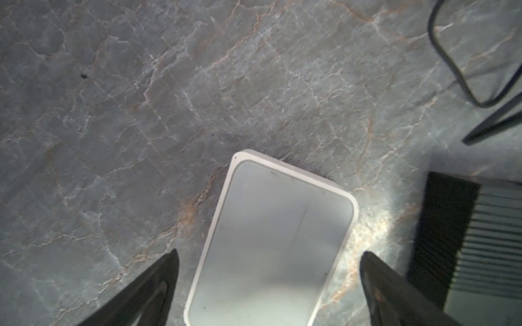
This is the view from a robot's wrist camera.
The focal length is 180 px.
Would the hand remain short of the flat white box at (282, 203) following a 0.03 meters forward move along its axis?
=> No
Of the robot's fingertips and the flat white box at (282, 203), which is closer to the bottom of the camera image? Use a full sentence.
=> The robot's fingertips are closer to the bottom edge than the flat white box at (282, 203).
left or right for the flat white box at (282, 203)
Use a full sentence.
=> Aligning the TCP with the flat white box at (282, 203) requires a shift to the right.
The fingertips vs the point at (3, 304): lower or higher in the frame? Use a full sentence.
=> The fingertips are higher in the frame.
